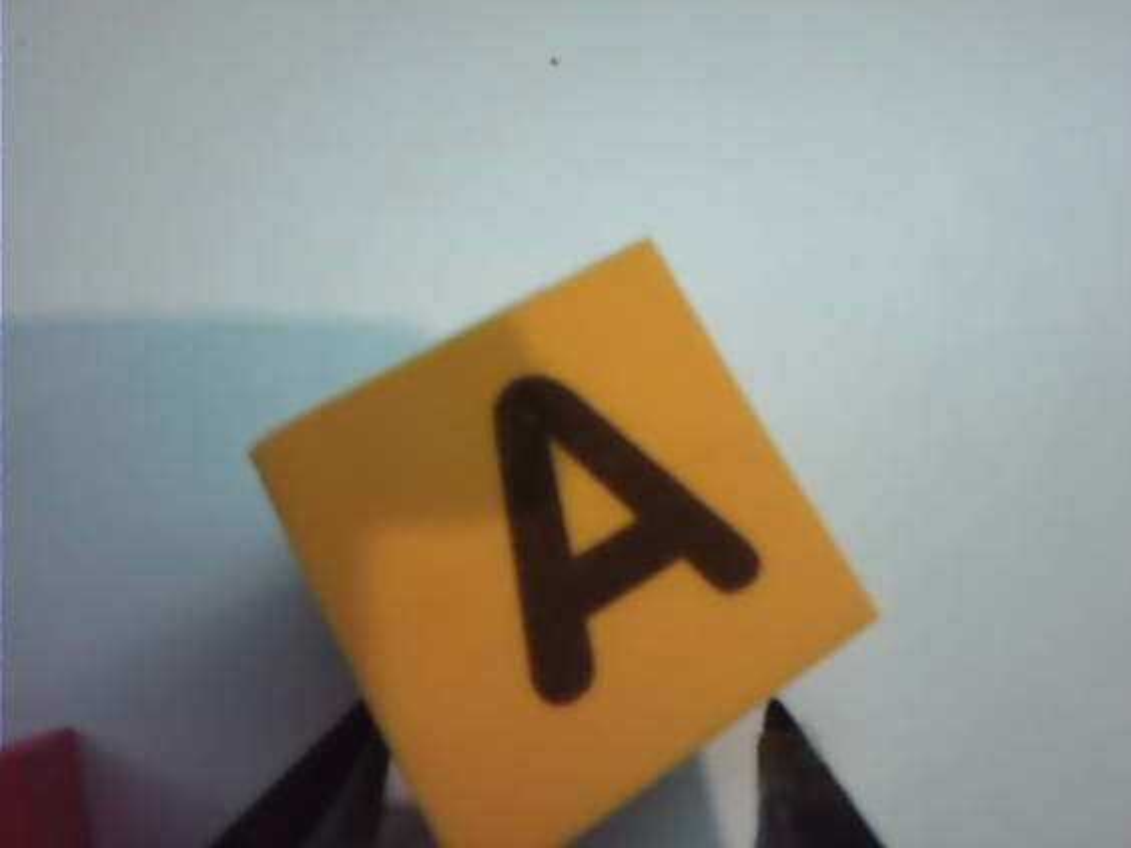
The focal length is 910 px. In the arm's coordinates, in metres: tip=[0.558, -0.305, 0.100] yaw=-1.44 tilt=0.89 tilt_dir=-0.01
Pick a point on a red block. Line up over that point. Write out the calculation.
Red block: at (43, 792)
Going straight down, the gripper lands at: (569, 734)
Offset right in the picture ≈ -0.062 m
Offset up in the picture ≈ -0.008 m
Picture right, in the arm's axes = (cos(yaw), sin(yaw)) = (cos(-1.44), sin(-1.44)) = (0.130, -0.991)
Picture up, in the arm's axes = (-sin(yaw), cos(yaw)) = (0.991, 0.130)
Move = offset right × picture right + offset up × picture up = -0.062 × (0.130, -0.991) + (-0.008) × (0.991, 0.130) = (-0.016, 0.060) m
Target = tip + move = (0.558, -0.305) + (-0.016, 0.060) = (0.542, -0.245) m
Length of the move = √((-0.016)² + 0.060²) = 0.062 m
Lined up before moving (within 0.02 m)? 0.062 ≥ 0.02, so no
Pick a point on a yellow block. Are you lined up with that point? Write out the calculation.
Yellow block: at (558, 542)
Going straight down, the gripper lands at: (569, 734)
Offset right in the picture ≈ -0.003 m
Offset up in the picture ≈ 0.017 m
Picture right, in the arm's axes = (cos(yaw), sin(yaw)) = (cos(-1.44), sin(-1.44)) = (0.130, -0.991)
Picture up, in the arm's axes = (-sin(yaw), cos(yaw)) = (0.991, 0.130)
Move = offset right × picture right + offset up × picture up = -0.003 × (0.130, -0.991) + 0.017 × (0.991, 0.130) = (0.016, 0.005) m
Target = tip + move = (0.558, -0.305) + (0.016, 0.005) = (0.574, -0.300) m
Length of the move = √(0.016² + 0.005²) = 0.017 m
Lined up (within 0.02 m)? 0.017 < 0.02, so yes
